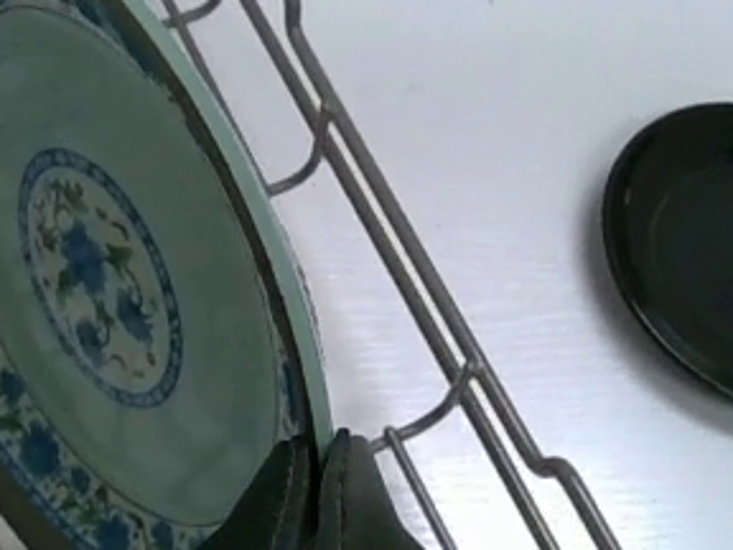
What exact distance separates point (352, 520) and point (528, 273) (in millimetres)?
308

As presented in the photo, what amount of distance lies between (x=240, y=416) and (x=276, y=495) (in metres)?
0.059

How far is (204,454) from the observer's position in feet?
0.609

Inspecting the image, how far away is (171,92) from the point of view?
0.503 feet

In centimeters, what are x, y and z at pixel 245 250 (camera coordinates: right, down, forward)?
(-1.9, -0.4, 16.1)

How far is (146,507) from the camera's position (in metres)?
0.204

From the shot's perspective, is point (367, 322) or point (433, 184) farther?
point (433, 184)

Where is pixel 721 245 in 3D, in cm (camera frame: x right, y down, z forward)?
(14.6, -1.2, 41.6)

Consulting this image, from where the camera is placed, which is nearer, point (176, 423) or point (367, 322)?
point (176, 423)

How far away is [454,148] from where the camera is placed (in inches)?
16.91

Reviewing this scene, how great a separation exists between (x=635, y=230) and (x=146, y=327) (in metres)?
0.267

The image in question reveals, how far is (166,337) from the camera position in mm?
185

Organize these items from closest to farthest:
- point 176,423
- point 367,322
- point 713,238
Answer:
point 176,423
point 367,322
point 713,238

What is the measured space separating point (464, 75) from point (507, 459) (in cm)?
17.9

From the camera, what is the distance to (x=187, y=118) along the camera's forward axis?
0.147 m

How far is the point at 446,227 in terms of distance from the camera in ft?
1.342

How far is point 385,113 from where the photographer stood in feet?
1.420

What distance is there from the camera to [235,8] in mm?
448

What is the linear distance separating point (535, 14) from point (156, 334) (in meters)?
0.339

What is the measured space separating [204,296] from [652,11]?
381 millimetres

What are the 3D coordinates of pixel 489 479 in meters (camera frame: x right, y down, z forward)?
(0.044, 0.074, 0.359)

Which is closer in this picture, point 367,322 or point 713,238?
point 367,322

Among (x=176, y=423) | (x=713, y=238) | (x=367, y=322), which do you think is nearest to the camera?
(x=176, y=423)
